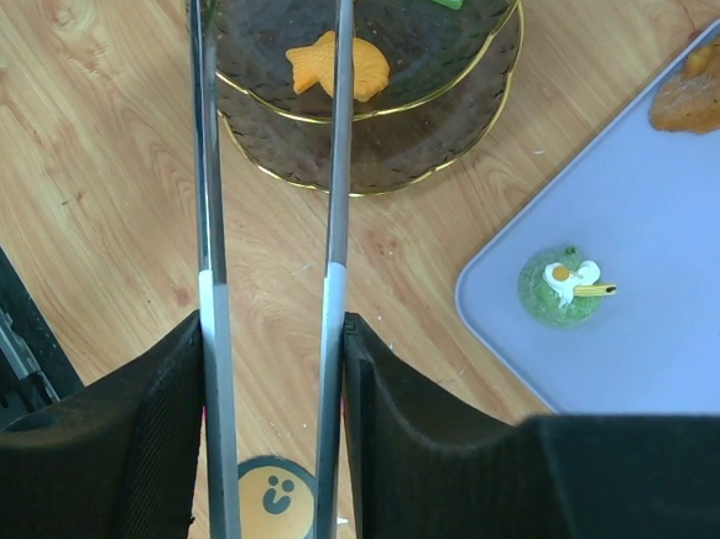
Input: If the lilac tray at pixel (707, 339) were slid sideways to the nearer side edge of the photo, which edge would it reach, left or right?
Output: right
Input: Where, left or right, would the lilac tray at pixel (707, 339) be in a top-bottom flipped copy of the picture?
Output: right
